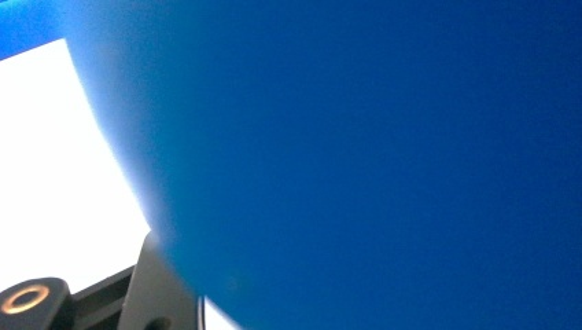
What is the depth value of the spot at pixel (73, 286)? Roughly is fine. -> 6 in
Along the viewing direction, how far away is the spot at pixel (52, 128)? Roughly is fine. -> 9 in
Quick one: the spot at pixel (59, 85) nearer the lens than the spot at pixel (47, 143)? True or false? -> False
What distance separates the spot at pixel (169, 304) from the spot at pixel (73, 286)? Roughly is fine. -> 5 in
